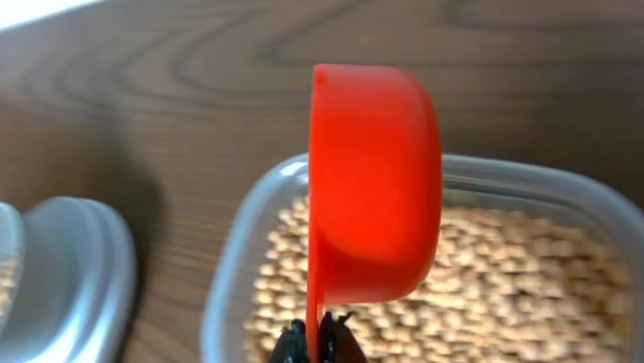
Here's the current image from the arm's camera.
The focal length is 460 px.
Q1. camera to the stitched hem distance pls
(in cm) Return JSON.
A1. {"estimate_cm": null}

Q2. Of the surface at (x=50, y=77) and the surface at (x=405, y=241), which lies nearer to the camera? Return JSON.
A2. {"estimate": "surface at (x=405, y=241)"}

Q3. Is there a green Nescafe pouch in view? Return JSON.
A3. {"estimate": false}

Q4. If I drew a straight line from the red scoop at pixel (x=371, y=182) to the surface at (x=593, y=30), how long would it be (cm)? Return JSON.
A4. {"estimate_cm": 20.6}

